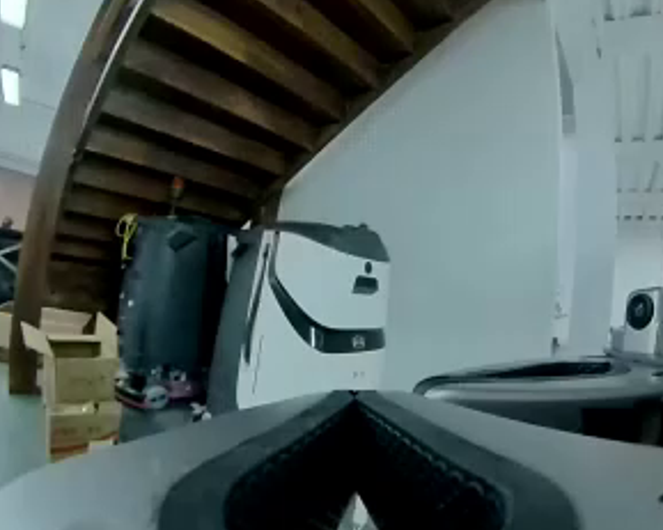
> From this vantage point, how far off is the white wheeled machine located at (x=320, y=306)? Answer in a sentence.
Along the camera's viewing axis, the white wheeled machine located at (x=320, y=306) is 1.31 metres out.
> Need to know if the spot at pixel (x=143, y=111) is further from the camera than the spot at pixel (x=306, y=304).
Yes.
> Check: the spot at pixel (x=533, y=113) nearer than 3 metres to camera?
Yes.
> Tell me how far it is between the white wheeled machine located at (x=320, y=306) and the spot at pixel (x=306, y=304). Answer in a sentence.
The distance from the white wheeled machine located at (x=320, y=306) to the spot at pixel (x=306, y=304) is 0.05 metres.
> The spot at pixel (x=246, y=306) is how far from the camera? Answer in a sentence.
Along the camera's viewing axis, the spot at pixel (x=246, y=306) is 1.46 metres out.
> depth of the spot at pixel (x=363, y=92)
Answer in a sentence.
The spot at pixel (x=363, y=92) is at a depth of 1.82 metres.
> Guess how far the spot at pixel (x=317, y=111) is from the lens. Answer in a sentence.
The spot at pixel (x=317, y=111) has a depth from the camera of 1.84 metres.
